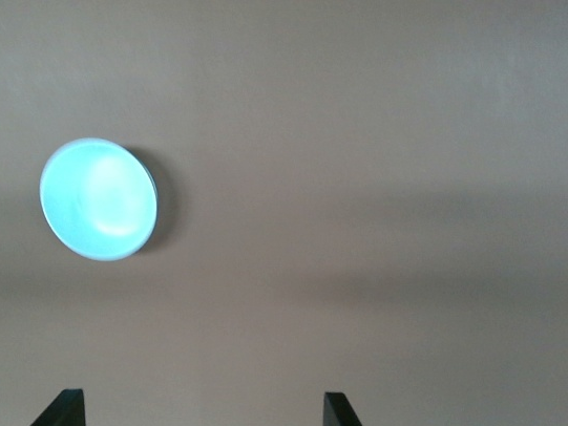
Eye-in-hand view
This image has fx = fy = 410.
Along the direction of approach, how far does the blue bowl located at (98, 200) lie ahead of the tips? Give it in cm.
Around 29.8cm.
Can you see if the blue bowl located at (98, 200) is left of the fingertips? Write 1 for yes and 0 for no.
1
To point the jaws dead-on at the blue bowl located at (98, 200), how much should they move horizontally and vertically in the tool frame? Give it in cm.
13.7cm left, 8.4cm up.
